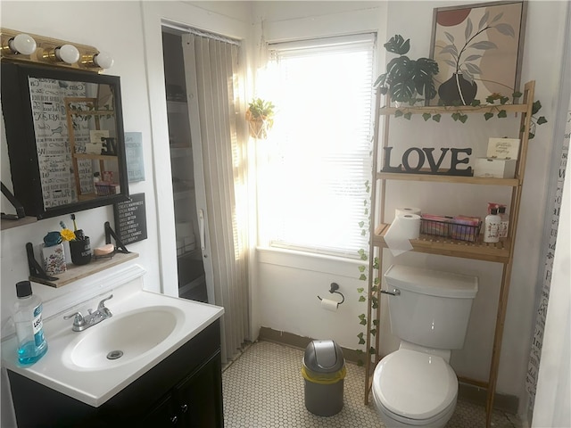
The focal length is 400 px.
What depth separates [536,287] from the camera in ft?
6.90

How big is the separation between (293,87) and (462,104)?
1.06 meters

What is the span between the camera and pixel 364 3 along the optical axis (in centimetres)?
226

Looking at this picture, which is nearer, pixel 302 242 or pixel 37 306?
pixel 37 306

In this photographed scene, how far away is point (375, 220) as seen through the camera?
96.1 inches

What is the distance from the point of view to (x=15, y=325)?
136cm

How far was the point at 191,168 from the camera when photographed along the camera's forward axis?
2.63 metres

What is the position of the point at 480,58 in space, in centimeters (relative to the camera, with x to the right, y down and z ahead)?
(100, -80, 203)

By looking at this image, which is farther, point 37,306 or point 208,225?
point 208,225

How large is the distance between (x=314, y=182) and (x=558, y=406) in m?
1.99

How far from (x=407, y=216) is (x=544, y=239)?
694 mm

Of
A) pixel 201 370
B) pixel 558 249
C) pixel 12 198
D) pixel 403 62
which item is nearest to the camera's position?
pixel 558 249

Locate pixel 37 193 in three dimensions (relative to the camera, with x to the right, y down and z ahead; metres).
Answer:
(-0.85, -0.07, 1.37)

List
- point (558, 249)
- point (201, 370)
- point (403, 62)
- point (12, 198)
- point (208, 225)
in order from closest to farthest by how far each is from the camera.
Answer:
1. point (558, 249)
2. point (12, 198)
3. point (201, 370)
4. point (403, 62)
5. point (208, 225)

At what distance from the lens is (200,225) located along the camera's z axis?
2467mm

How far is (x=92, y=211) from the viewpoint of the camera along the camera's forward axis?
66.4 inches

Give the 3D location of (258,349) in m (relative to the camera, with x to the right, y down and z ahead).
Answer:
(-0.20, 1.00, 2.92)

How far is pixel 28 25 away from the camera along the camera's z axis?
4.51 feet

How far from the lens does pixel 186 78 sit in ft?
7.43

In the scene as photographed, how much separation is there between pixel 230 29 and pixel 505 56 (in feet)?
5.01

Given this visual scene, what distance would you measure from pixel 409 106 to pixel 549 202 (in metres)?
0.85

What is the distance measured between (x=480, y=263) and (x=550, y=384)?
1494mm

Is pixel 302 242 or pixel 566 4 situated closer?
pixel 566 4
